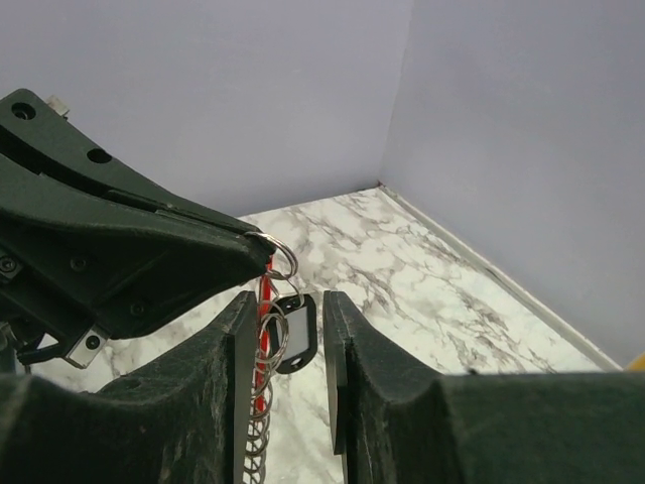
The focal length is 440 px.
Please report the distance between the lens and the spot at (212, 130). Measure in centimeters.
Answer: approx. 76.2cm
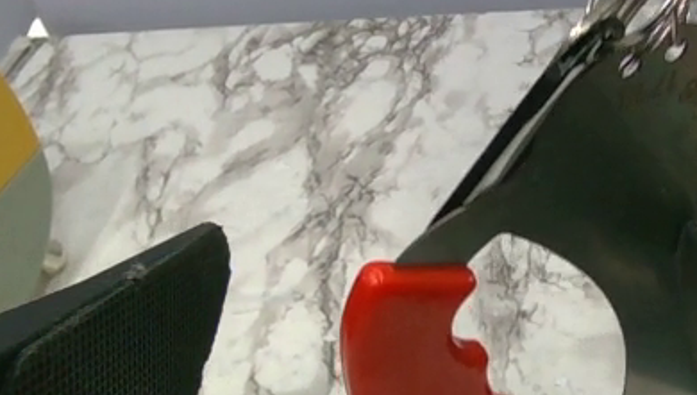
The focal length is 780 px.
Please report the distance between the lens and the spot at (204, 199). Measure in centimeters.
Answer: approx. 63.3cm
